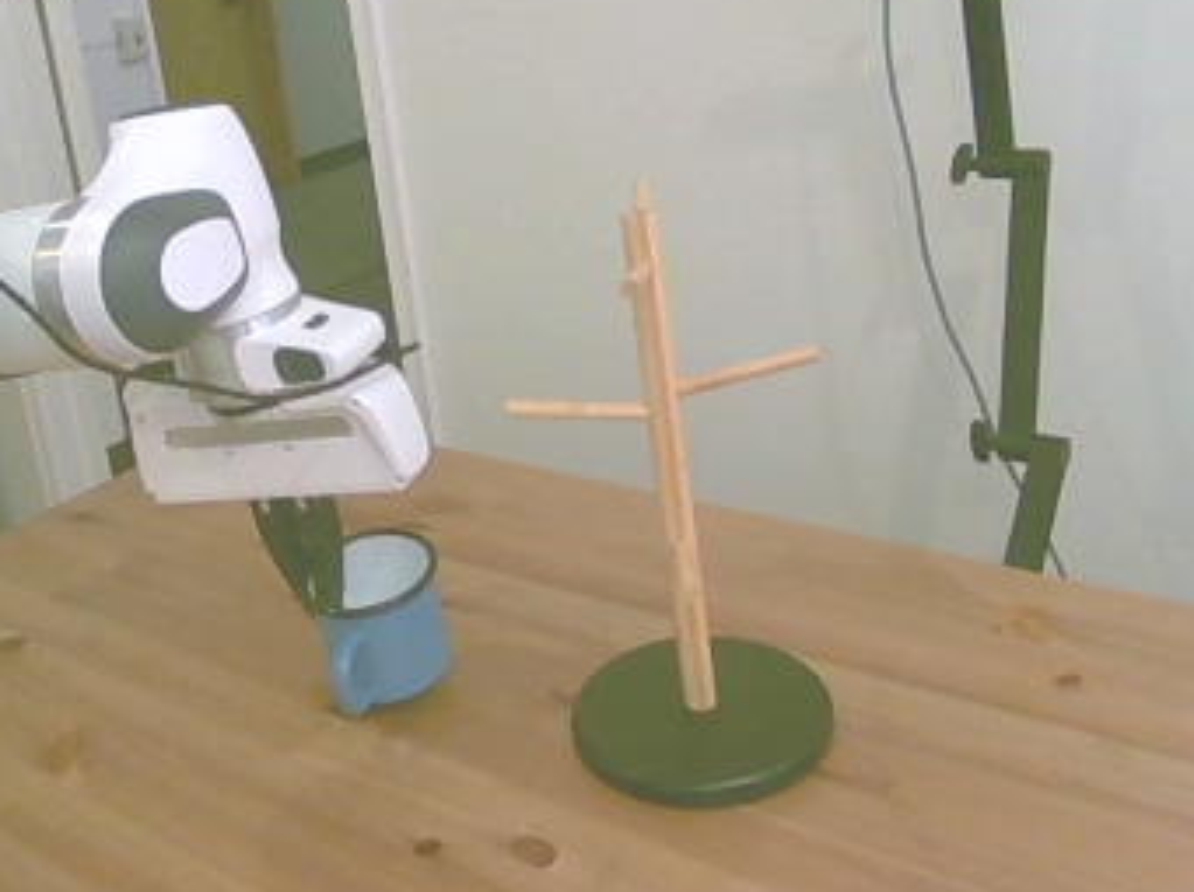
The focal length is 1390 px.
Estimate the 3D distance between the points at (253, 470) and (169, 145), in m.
0.22
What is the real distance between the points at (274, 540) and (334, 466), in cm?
8.4
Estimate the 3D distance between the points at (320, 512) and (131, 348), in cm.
20.0
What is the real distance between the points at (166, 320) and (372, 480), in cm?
18.0
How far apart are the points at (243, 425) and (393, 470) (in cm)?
10.5
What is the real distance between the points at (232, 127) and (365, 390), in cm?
17.2
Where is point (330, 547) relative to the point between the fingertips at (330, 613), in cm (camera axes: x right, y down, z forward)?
0.2, -4.8, -2.3
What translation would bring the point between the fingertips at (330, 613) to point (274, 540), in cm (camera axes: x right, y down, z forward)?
-3.4, -5.2, -1.8
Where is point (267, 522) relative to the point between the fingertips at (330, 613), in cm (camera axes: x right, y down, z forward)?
-3.8, -6.4, -2.1
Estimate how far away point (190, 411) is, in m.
0.87
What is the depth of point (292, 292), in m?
0.84
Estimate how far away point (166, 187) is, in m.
0.76
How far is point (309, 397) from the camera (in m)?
0.82
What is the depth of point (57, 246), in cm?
72.9
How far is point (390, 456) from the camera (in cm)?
82.3
